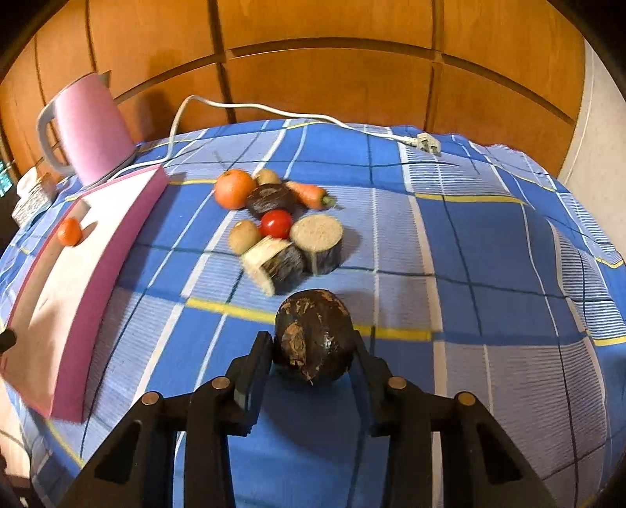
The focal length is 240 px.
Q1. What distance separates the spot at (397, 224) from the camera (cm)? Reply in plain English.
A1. Along the camera's viewing axis, the spot at (397, 224) is 19.3 cm out.

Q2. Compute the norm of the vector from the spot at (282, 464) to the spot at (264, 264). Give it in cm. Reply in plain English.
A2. In the real scene, the spot at (282, 464) and the spot at (264, 264) are separated by 10.9 cm, point to point.

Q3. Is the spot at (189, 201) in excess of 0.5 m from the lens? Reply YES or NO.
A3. NO.

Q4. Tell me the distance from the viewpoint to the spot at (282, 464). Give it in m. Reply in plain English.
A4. Looking through the camera, the spot at (282, 464) is about 0.090 m away.

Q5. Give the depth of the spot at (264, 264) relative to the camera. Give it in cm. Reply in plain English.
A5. Relative to the camera, the spot at (264, 264) sits at a depth of 13.6 cm.

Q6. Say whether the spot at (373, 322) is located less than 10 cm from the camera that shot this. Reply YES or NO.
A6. NO.

